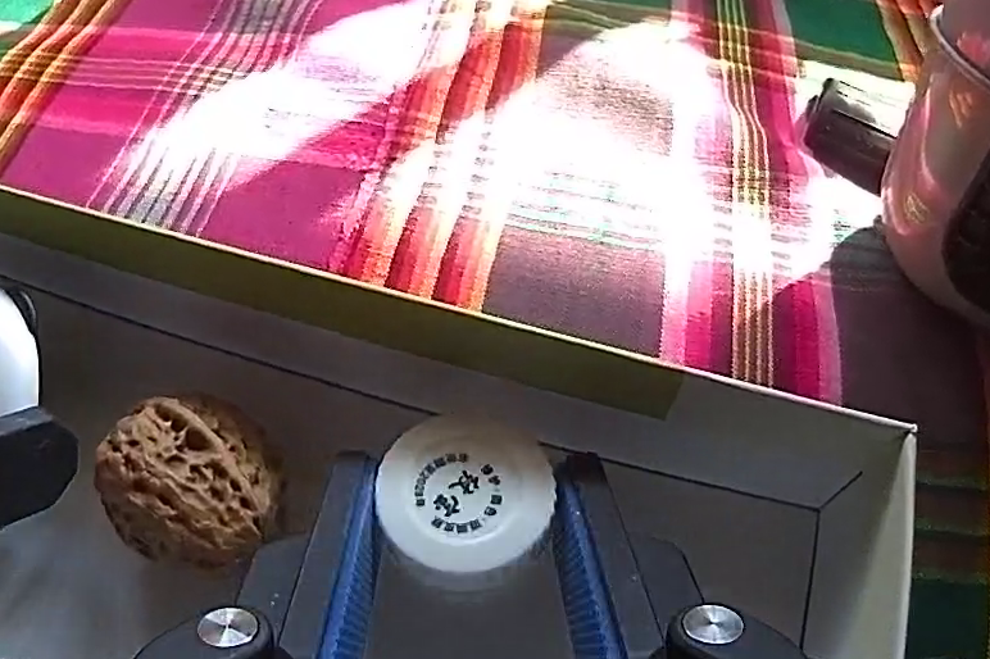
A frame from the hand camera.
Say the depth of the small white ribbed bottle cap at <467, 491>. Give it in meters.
~0.110 m

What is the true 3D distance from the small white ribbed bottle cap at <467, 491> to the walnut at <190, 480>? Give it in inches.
~1.6 in

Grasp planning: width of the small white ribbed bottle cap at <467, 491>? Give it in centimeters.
~2.5 cm

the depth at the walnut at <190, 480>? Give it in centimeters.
~11.0 cm

